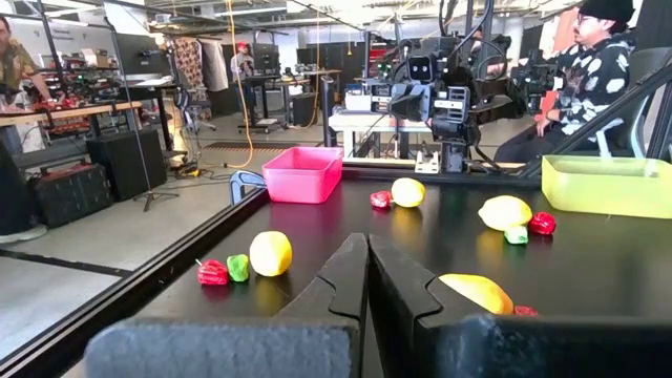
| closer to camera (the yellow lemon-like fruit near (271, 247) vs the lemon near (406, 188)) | the yellow lemon-like fruit |
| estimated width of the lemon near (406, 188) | 5 centimeters |
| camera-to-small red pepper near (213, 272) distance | 40 centimeters |
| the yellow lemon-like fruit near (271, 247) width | 5 centimeters |
